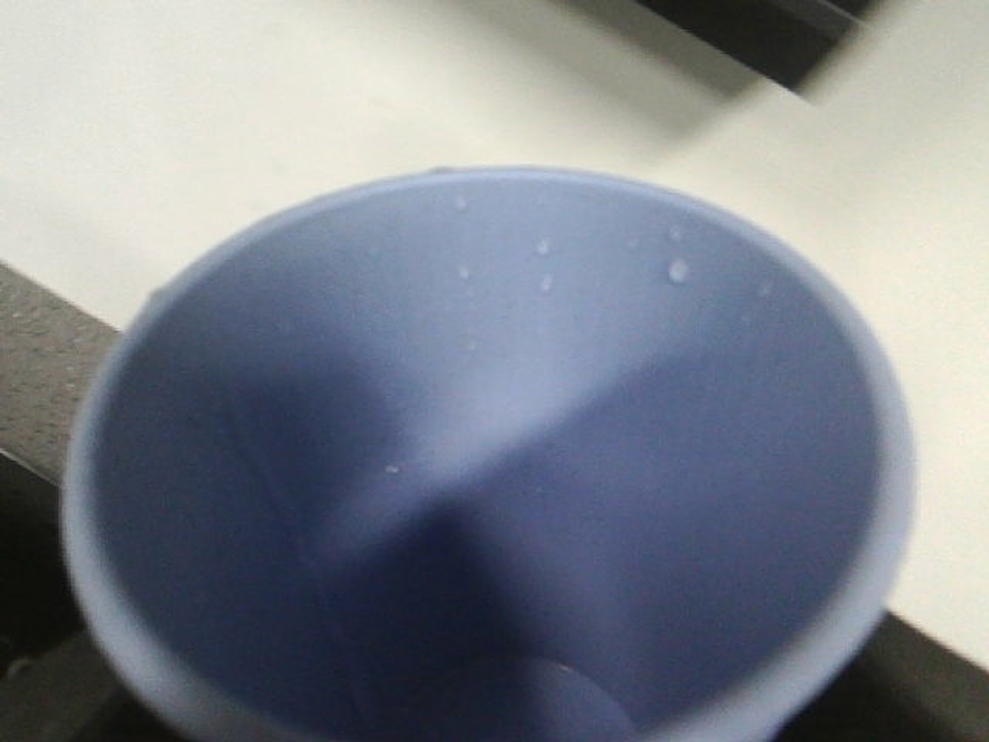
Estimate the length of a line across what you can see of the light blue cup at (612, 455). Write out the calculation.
True span ≈ 8.1 cm
Edges: (70, 455), (912, 455)
Span in the image = 912 − 70 = 842 px
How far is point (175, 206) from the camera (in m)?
0.388
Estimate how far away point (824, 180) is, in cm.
29.5
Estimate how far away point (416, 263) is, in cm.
11.0
